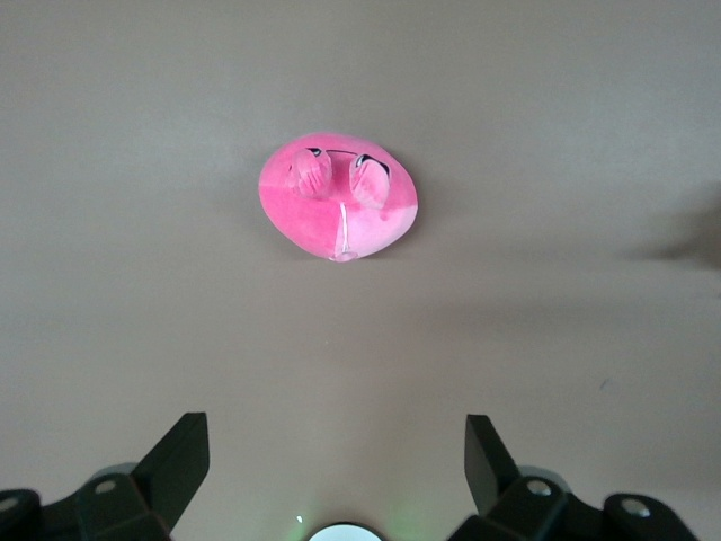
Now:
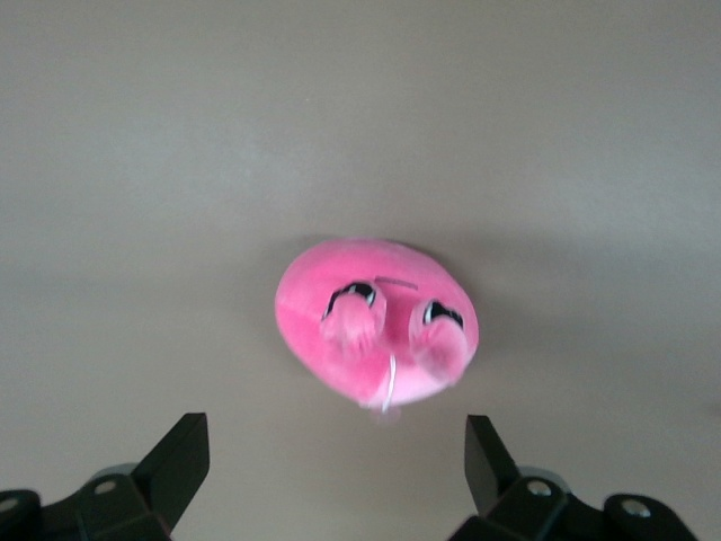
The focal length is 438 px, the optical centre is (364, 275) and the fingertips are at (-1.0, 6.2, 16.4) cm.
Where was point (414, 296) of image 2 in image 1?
[351, 159]
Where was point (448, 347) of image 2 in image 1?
[373, 178]
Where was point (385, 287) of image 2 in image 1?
[332, 154]
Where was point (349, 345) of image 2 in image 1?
[303, 183]
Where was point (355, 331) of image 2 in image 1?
[305, 171]
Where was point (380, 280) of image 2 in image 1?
[329, 150]
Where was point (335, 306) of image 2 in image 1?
[292, 162]
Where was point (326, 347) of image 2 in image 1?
[295, 207]
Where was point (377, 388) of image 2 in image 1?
[336, 233]
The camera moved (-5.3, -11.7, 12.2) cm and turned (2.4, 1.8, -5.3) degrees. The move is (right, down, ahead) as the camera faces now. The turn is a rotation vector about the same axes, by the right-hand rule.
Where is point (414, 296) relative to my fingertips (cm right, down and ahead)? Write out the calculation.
Same point in image 1: (351, 159)
Lens distortion: small
With the camera's turn undone = (351, 159) rotated by (-2.4, -1.8, 5.3) degrees = (347, 177)
Parallax in y = 177 - 296 = -119 px
Pixels from centre = 177 - 275 = -98 px
Depth = (focal length · move down - pixels from centre · move ahead) / parallax = (438 · (-11.7) - (-98) · 12.2) / (-119) = (-5124.6 - (-1195.6)) / (-119) = -3929 / (-119) = 33.0 cm
Right of the camera = (x - centre x) · depth / focal length = (414 - 364) · 33.0 / 438 = 3.8 cm
Down from the camera = (y - centre y) · depth / focal length = (296 - 275) · 33.0 / 438 = 1.6 cm
From the fingertips = (right, down, depth) - fingertips = (3.8, 1.6, 33.0) - (-1.0, 6.2, 16.4) = (4.8, -4.6, 16.6) cm
Would closing now pinch that exact spot? no
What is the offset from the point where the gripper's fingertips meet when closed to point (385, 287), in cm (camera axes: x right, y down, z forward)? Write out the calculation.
Same point in image 1: (332, 154)
Lens distortion: small
With the camera's turn undone = (332, 154) rotated by (-2.4, -1.8, 5.3) degrees = (329, 170)
Parallax in y = 170 - 287 = -117 px
Pixels from centre = 170 - 275 = -105 px
Depth = (focal length · move down - pixels from centre · move ahead) / parallax = (438 · (-11.7) - (-105) · 12.2) / (-117) = (-5124.6 - (-1281)) / (-117) = -3843.6 / (-117) = 32.9 cm
Right of the camera = (x - centre x) · depth / focal length = (385 - 364) · 32.9 / 438 = 1.6 cm
Down from the camera = (y - centre y) · depth / focal length = (287 - 275) · 32.9 / 438 = 0.9 cm
From the fingertips = (right, down, depth) - fingertips = (1.6, 0.9, 32.9) - (-1.0, 6.2, 16.4) = (2.6, -5.3, 16.5) cm
Would closing now pinch that exact spot? no
